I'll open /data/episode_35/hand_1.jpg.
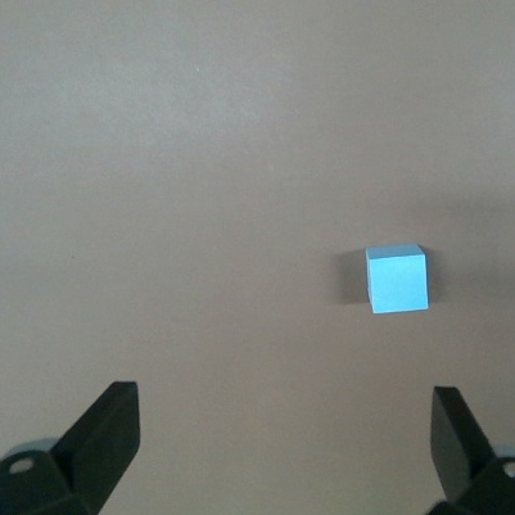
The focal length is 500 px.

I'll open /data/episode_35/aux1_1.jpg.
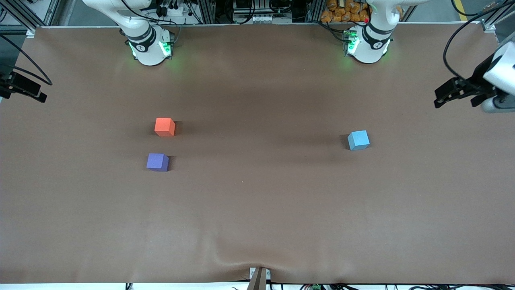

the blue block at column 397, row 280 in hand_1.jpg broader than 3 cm yes
